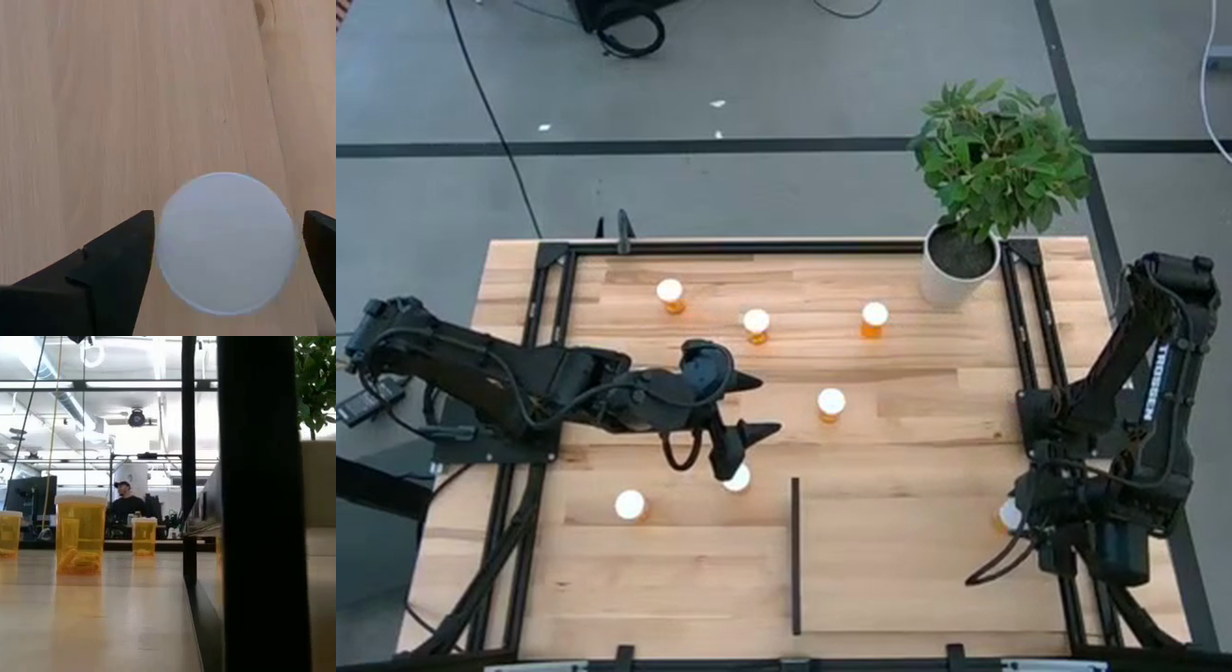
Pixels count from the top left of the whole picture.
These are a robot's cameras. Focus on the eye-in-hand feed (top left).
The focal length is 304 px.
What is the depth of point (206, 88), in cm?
17.2
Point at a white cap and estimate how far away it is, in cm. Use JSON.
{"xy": [225, 245], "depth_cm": 9.5}
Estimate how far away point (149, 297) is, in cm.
16.2
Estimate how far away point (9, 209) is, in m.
0.173
